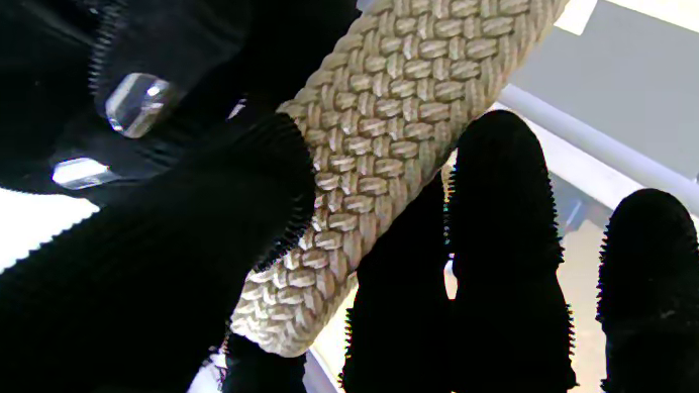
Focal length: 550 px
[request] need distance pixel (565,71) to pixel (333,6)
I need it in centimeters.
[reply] 33.7 centimetres
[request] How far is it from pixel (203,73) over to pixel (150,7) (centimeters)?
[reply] 1.4 centimetres
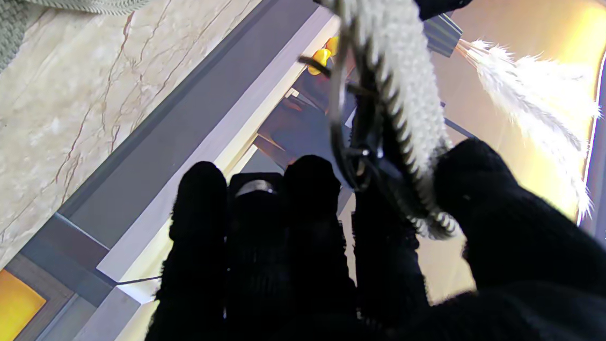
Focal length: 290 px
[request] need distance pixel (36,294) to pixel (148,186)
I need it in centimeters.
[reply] 16.2 centimetres
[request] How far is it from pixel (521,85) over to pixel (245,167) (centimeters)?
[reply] 52.6 centimetres
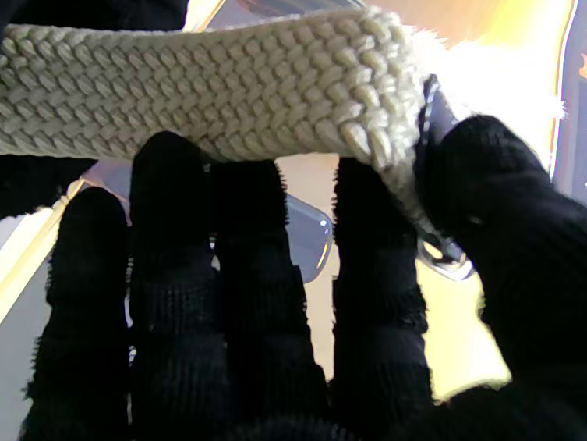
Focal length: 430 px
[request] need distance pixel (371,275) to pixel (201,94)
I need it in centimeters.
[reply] 5.9 centimetres
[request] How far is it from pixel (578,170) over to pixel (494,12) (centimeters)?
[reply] 27.9 centimetres
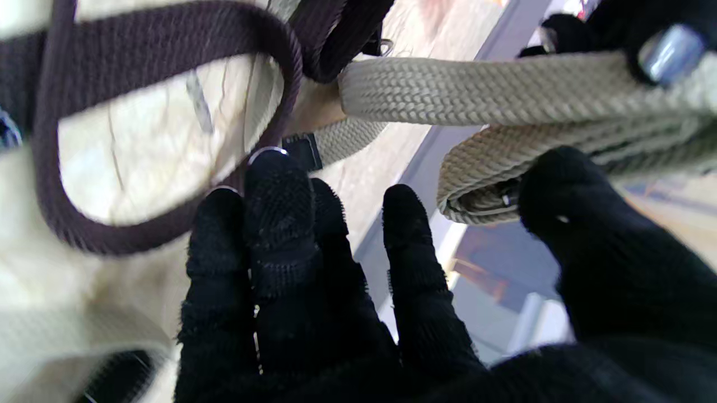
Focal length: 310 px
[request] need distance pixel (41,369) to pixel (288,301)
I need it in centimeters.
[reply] 17.0 centimetres
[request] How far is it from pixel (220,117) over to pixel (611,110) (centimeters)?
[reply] 19.2 centimetres
